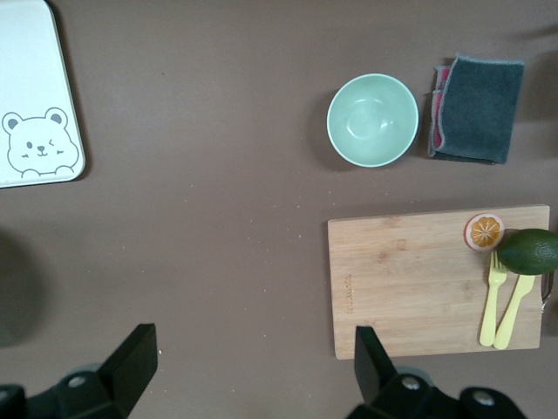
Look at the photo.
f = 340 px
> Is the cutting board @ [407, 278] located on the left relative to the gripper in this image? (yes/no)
No
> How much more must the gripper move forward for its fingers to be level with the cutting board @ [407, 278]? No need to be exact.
35 centimetres
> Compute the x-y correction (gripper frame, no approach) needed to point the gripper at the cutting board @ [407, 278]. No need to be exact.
Right 21 centimetres / down 9 centimetres
